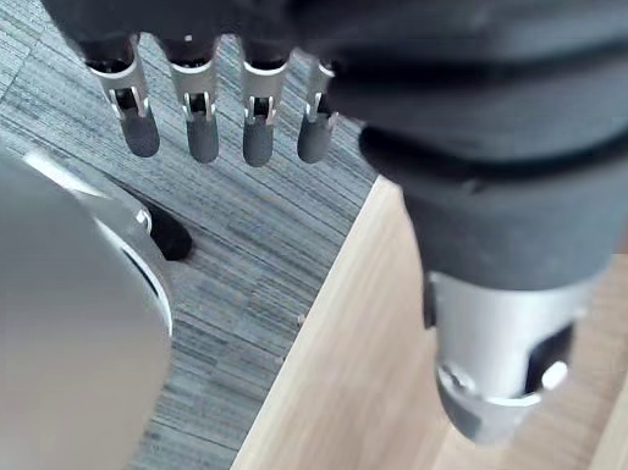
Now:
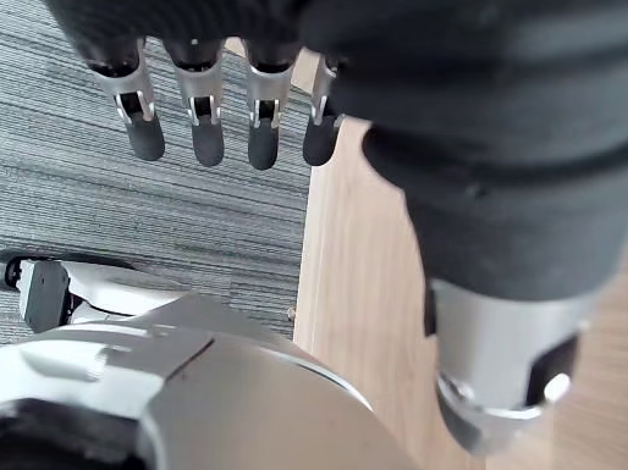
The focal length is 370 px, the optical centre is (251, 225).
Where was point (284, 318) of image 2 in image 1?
[293, 321]
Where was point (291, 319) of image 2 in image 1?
[299, 324]
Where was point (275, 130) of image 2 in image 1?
on the gripper
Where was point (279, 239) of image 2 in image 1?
[314, 253]
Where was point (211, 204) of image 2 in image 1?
[270, 202]
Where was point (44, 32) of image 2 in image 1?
hidden
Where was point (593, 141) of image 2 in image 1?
on the gripper
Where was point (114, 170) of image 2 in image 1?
hidden
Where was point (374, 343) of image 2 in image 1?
[363, 372]
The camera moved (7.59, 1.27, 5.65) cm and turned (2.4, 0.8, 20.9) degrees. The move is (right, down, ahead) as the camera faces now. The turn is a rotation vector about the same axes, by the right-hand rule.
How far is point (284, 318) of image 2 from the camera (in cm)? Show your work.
Same point in image 1: (293, 321)
Lens distortion: small
Without the rotation = (293, 321) rotated by (-2.4, -0.8, -20.9) degrees = (323, 316)
Parallax in x = 323 − 284 = 39 px
Pixels from centre = 323 − 251 = 72 px
Depth = (focal length × move right − pixels from centre × move ahead) / parallax = (370 × 7.59 − 72 × 5.65) / 39 = (2808.3 − 406.8) / 39 = 2401.5 / 39 = 61.6 cm
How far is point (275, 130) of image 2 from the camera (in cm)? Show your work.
Same point in image 1: it moves with the camera, so can't triangulate
Estimated depth ≈ 15.9 cm
